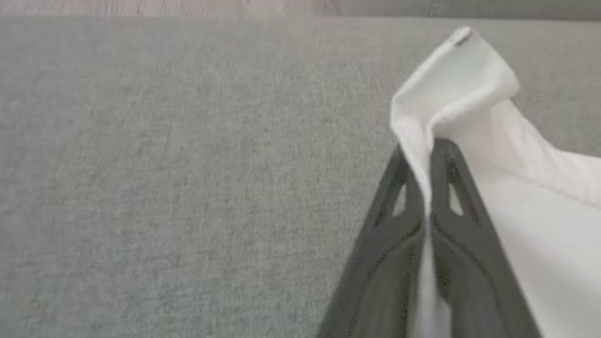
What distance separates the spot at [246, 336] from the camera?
Approx. 161 mm.
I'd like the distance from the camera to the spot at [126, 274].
Approx. 176 mm.
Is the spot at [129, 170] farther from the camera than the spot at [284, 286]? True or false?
True.
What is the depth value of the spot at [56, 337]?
Approx. 167 mm.
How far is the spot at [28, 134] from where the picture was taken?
Approx. 214 mm.
